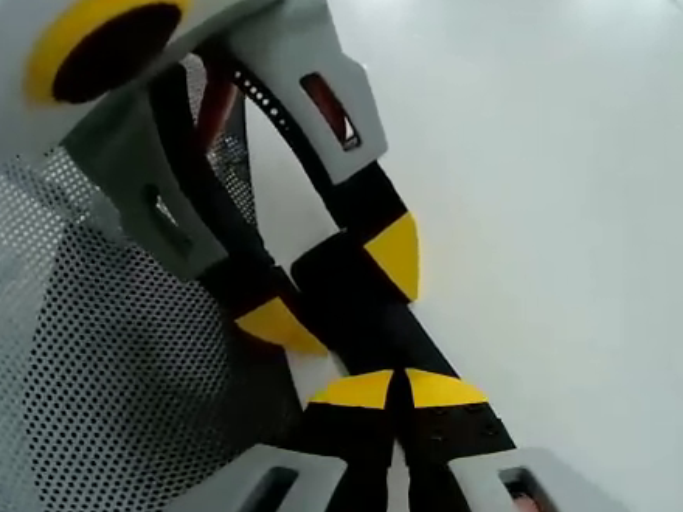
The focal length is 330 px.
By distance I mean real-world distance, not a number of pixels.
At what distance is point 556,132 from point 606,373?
5.56 inches

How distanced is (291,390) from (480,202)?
0.436 feet

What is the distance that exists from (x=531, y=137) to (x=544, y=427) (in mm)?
159

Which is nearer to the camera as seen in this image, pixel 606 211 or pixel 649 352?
pixel 649 352

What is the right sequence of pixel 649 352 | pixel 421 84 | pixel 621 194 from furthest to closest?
pixel 421 84
pixel 621 194
pixel 649 352

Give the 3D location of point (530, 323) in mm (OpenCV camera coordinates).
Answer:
(85, 33, 131)

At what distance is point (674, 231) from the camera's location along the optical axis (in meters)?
0.115

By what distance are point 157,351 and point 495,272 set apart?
0.169 meters

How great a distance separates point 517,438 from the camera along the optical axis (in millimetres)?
116

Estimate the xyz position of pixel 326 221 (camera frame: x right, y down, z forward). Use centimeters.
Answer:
(-0.8, -1.8, 17.2)

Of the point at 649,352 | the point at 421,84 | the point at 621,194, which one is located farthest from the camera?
the point at 421,84

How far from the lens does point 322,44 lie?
2.41 inches

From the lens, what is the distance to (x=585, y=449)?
0.337 ft

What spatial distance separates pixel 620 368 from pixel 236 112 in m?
0.280

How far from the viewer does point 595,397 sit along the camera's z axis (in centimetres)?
11.0

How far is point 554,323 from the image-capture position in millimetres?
127

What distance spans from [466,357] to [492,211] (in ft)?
0.243

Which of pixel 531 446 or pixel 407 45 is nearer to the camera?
pixel 531 446

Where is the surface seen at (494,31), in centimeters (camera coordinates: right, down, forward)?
(11.4, -17.6, 19.1)

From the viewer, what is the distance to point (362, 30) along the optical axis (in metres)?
0.224

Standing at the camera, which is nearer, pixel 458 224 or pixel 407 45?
pixel 458 224

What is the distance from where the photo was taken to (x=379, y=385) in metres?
0.101

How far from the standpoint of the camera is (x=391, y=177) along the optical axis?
0.172m
